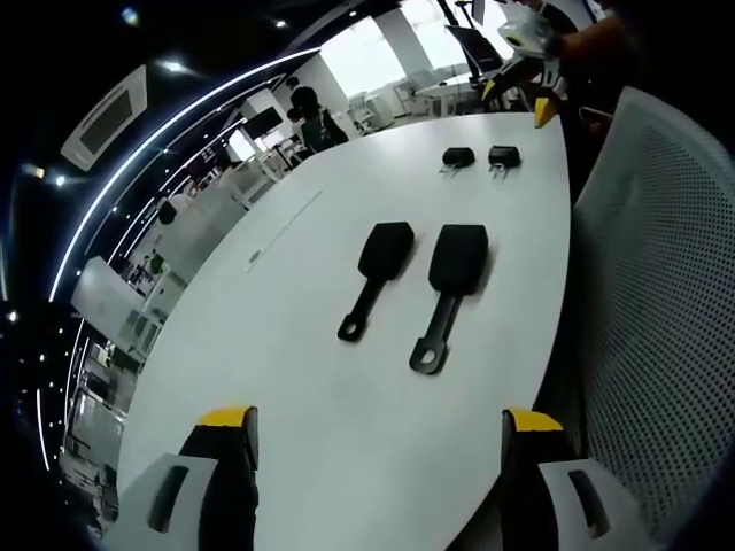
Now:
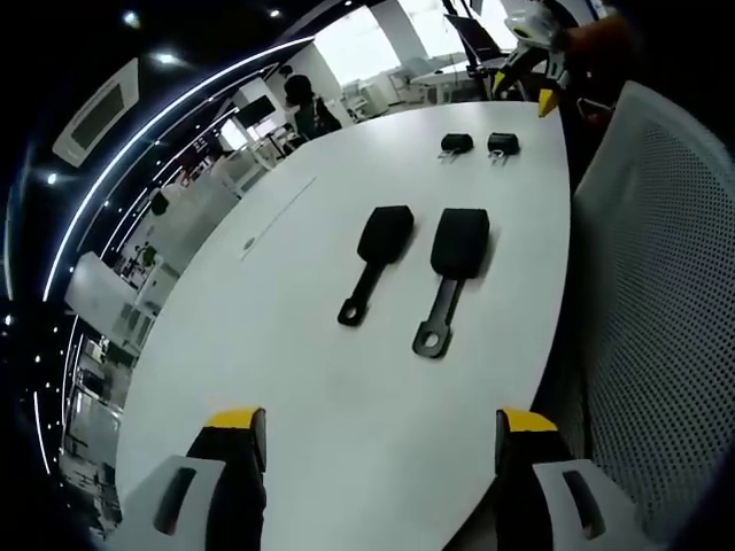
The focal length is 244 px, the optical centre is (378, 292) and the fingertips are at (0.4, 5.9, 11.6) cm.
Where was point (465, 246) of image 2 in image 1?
[464, 262]
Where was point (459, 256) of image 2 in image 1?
[458, 272]
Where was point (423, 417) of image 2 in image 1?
[419, 431]
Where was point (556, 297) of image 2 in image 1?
[554, 312]
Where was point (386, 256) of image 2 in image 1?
[386, 272]
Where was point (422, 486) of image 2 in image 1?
[418, 496]
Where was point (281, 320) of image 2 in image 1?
[284, 333]
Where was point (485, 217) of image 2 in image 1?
[483, 233]
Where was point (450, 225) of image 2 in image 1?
[449, 242]
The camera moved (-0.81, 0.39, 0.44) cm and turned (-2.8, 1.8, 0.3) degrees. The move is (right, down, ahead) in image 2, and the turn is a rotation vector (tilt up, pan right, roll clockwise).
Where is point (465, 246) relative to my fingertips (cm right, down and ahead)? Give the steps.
In image 1: (464, 262)
Lens distortion: too large to triangulate
Depth: about 21.3 cm
Right of the camera: about 8.1 cm
Down from the camera: about -4.2 cm
Offset = (right, down, depth) - fingertips = (8.1, -4.2, 21.3) - (0.4, 5.9, 11.6) = (7.7, -10.1, 9.7) cm
Would the fingertips close on that exact spot? no
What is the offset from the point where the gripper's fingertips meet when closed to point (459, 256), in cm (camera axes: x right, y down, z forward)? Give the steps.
In image 1: (458, 272)
Lens distortion: small
Without the rotation = (458, 272) rotated by (2.8, -1.8, -0.3) degrees = (450, 260)
Parallax in x = 450 - 459 = -9 px, too small to triangulate
Depth: about 21.3 cm
Right of the camera: about 7.5 cm
Down from the camera: about -3.3 cm
Offset = (right, down, depth) - fingertips = (7.5, -3.3, 21.3) - (0.4, 5.9, 11.6) = (7.1, -9.2, 9.7) cm
Would the fingertips close on that exact spot? no
